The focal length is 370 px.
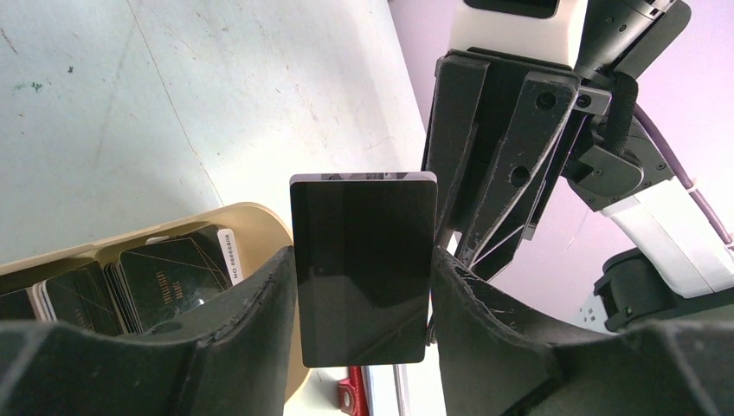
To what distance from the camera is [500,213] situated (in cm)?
16.4

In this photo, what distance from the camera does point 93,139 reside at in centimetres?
16.8

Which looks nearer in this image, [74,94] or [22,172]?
[22,172]

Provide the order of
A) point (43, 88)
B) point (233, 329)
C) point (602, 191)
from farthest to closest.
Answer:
point (602, 191), point (43, 88), point (233, 329)

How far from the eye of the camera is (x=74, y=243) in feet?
0.497

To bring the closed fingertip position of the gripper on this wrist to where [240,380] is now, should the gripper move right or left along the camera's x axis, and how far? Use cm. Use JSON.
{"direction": "left", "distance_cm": 2.5}

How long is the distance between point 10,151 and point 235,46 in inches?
6.96

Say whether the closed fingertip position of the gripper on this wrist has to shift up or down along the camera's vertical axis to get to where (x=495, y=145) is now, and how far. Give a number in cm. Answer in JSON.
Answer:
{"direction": "up", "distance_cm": 4.8}

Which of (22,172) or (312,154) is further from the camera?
(312,154)

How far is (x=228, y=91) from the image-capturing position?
26.0cm

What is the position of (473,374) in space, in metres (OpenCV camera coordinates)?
(0.024, 0.038, 0.086)

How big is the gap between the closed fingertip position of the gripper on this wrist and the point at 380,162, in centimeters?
37.6

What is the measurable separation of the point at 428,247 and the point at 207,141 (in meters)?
0.163

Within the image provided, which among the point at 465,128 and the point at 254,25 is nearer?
the point at 465,128

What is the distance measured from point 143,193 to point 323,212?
0.109m

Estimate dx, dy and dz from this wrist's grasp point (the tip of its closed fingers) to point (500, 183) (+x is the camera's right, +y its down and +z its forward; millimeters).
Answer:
(60, -29, 15)

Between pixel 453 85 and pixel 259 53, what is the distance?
0.204 metres

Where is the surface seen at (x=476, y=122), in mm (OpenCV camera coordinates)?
(51, -41, 175)

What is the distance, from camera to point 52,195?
148 millimetres

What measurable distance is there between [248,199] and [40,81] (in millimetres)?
124

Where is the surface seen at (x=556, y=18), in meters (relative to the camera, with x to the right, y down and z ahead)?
(0.080, -0.081, 0.157)

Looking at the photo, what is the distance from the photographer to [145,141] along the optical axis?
19.2cm

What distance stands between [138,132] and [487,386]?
19.7 centimetres

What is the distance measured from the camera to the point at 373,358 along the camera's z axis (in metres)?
0.153

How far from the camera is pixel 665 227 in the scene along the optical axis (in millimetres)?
305

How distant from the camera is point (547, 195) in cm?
19.8

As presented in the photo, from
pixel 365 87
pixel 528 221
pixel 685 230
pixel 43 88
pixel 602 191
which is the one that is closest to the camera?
pixel 43 88
